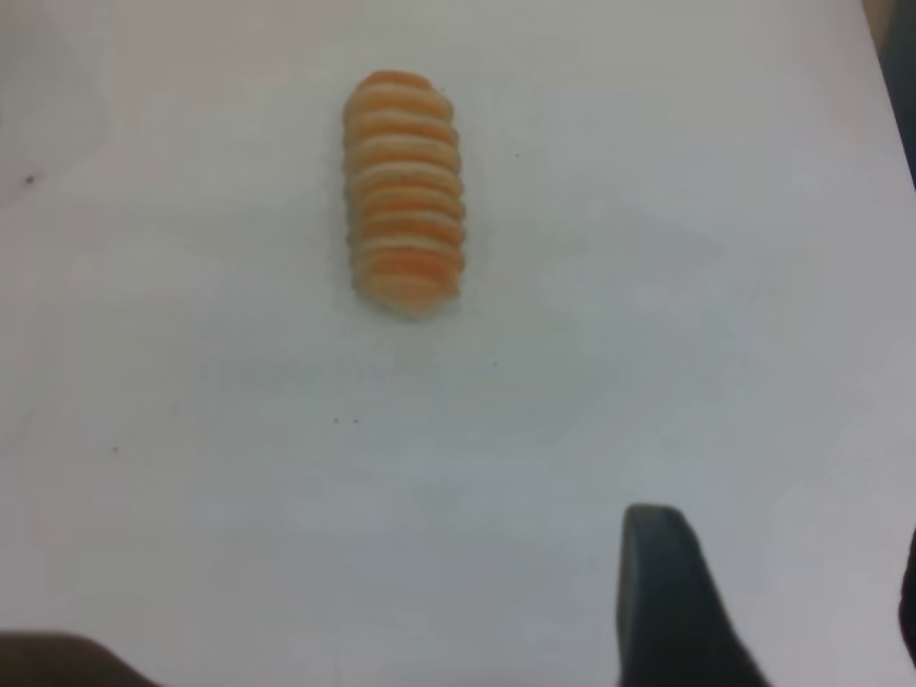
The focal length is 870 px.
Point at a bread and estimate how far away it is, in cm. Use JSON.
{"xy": [405, 189], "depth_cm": 45.8}
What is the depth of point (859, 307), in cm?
49.3
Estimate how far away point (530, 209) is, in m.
0.508
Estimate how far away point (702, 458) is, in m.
0.448
